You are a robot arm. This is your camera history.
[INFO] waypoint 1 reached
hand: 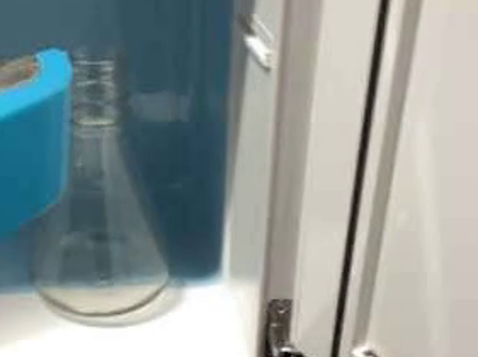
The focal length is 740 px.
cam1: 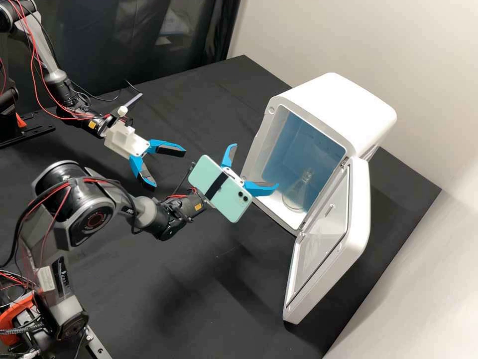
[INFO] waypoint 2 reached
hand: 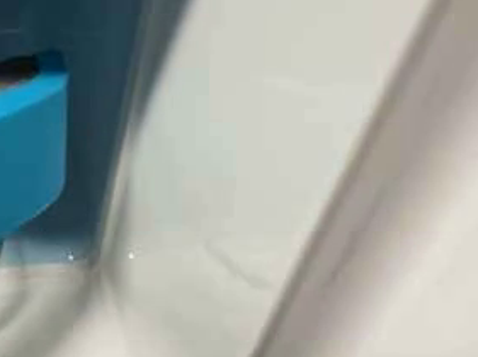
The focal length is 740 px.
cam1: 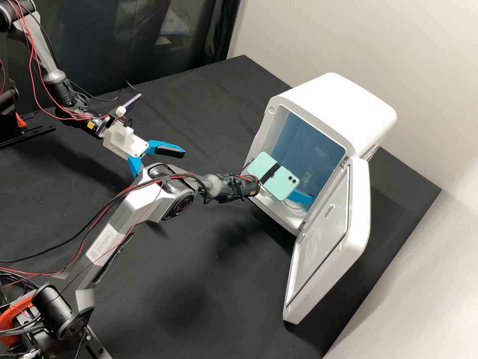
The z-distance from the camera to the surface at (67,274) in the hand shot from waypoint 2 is 191 millimetres.
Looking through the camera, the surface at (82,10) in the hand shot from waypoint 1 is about 369 millimetres away.
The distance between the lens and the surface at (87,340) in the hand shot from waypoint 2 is 178 millimetres.
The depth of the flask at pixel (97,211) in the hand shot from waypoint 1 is 409 millimetres.
